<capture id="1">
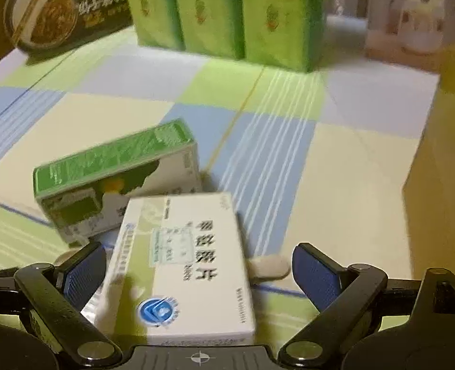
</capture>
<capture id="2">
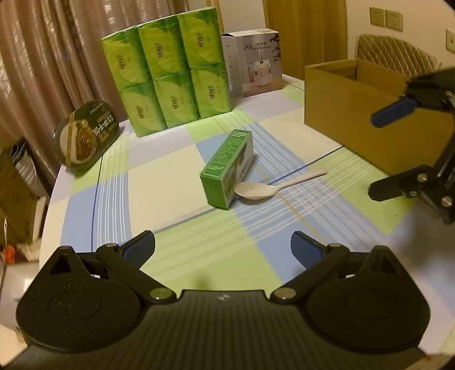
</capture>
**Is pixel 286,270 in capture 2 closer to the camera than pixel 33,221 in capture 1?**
yes

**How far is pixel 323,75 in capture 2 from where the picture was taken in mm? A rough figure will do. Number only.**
304

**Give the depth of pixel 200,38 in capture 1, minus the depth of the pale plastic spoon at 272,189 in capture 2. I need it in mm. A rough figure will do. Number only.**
109

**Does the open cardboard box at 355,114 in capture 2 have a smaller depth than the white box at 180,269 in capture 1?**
no

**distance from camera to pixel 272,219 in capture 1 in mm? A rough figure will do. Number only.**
253

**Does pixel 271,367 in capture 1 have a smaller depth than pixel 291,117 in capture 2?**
yes

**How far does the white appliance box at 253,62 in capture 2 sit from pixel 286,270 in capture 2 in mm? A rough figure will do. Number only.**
505

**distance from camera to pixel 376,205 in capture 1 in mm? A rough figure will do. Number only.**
254

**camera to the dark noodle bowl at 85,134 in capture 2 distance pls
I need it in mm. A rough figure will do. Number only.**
404

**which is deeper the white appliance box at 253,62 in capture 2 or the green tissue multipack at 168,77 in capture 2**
white appliance box

